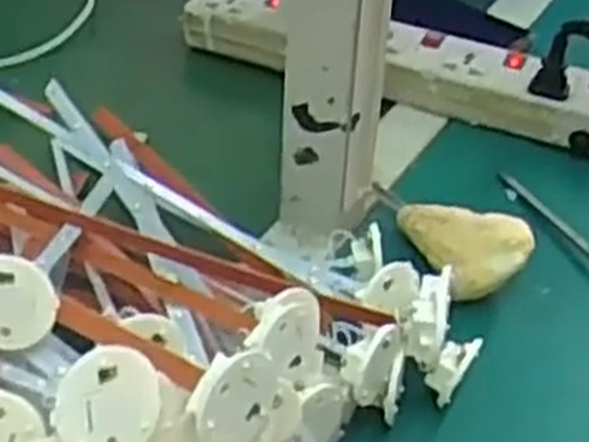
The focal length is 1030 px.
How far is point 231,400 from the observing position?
1.204ft

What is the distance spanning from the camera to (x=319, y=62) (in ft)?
1.78

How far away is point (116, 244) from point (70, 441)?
0.643 ft

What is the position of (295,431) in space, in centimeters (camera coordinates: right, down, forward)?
(0.0, 8.9, 43.6)

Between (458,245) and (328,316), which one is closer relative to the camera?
(328,316)

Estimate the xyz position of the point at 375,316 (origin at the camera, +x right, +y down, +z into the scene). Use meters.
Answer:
(0.038, 0.045, 0.488)

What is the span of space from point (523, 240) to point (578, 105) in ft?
0.56

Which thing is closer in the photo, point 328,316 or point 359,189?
point 328,316

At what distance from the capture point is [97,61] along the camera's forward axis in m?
0.83

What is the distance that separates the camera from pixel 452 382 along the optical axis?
50.2 cm

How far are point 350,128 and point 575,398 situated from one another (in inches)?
7.43

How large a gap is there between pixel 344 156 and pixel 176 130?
0.953 feet

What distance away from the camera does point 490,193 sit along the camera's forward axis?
0.67 metres

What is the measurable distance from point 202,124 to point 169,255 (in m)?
0.33

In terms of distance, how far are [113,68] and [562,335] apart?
441 mm

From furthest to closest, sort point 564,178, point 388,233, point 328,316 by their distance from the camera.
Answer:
point 564,178
point 388,233
point 328,316

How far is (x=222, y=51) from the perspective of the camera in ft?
2.60

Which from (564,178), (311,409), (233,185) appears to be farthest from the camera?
(233,185)

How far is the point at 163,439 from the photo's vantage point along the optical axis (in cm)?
39.2

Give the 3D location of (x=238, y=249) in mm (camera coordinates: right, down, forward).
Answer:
(-29, 15, 551)

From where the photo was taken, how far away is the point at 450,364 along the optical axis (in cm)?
50.6

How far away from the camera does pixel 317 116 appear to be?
56.5cm

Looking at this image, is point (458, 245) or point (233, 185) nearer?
point (458, 245)
